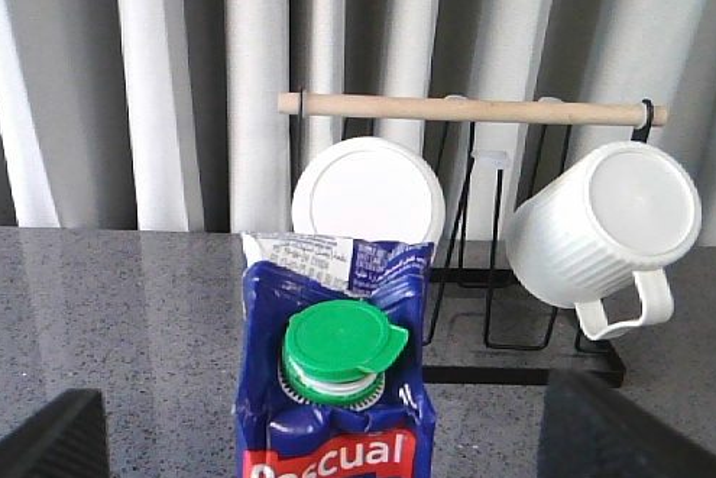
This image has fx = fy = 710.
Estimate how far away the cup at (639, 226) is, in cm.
41.9
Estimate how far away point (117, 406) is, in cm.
44.5
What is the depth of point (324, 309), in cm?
20.7
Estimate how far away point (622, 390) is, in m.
0.486
